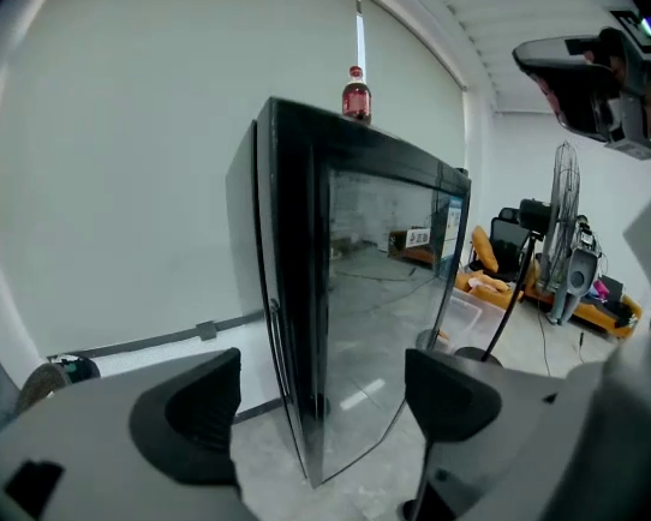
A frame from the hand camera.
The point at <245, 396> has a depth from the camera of 0.586m.
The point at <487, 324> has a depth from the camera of 1.193m.
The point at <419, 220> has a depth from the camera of 0.199m.
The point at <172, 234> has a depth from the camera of 0.522m.
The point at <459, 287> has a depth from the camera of 1.496m.
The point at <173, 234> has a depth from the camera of 0.526m.
